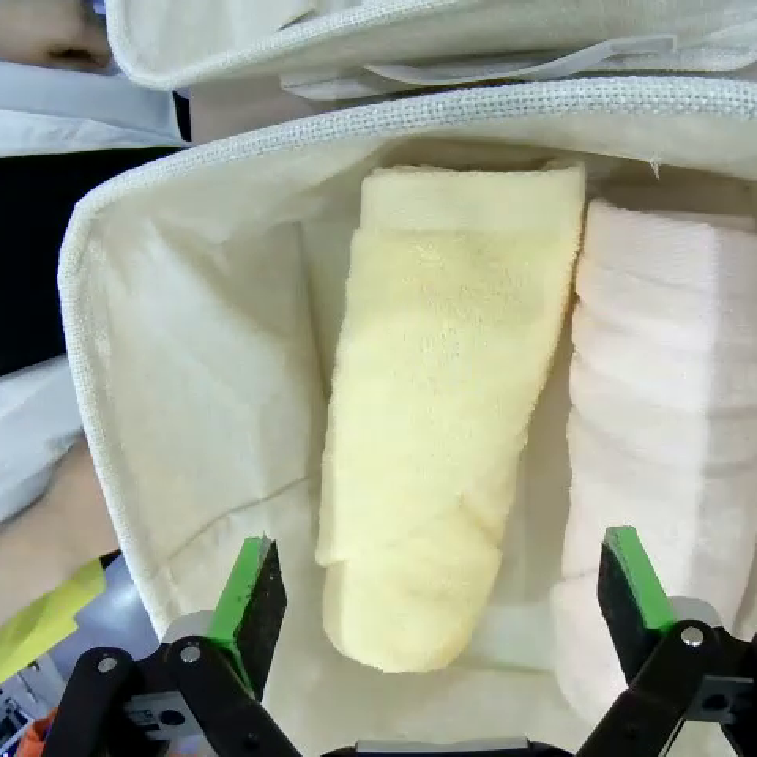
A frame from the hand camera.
Prompt: Looking at the picture, what's the actual width of the yellow towel at x=442, y=410? Reply in plain English.
Response: Around 7.4 cm across.

Prompt: Give the depth of the yellow towel at x=442, y=410 relative to the camera. Reply in plain English.
Response: It's roughly 19.6 cm from the lens.

Prompt: Can you tell how far the pale cream towel at x=671, y=443 is from the camera? Reply in plain English.
Response: About 17.8 cm from the camera.

